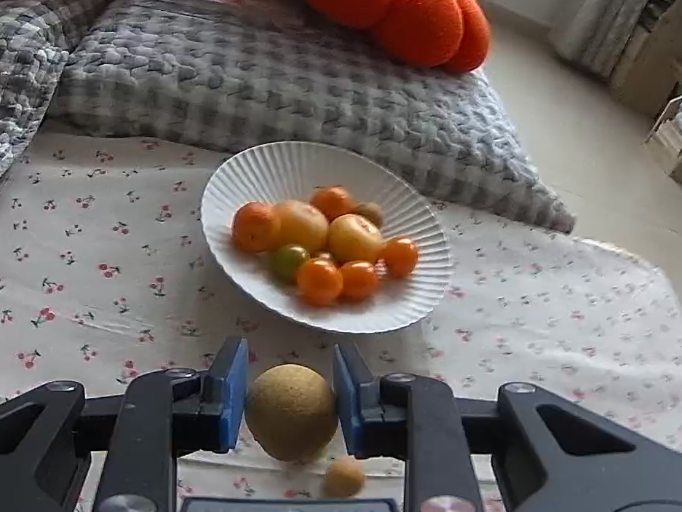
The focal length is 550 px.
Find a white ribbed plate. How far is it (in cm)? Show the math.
Pixel: (274, 170)
Opposite edges: (211, 177), (440, 298)
Span in the image = sqrt((440 - 211)^2 + (298 - 177)^2) = 259 px
Real span: about 21.0 cm
Depth = focal length * real span / span in the image = 550 * 21.0 / 259 = 44.6 cm
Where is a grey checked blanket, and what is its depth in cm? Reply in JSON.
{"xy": [177, 68], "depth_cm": 50.9}
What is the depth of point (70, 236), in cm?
41.9
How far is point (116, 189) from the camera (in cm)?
46.3
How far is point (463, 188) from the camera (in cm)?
56.8
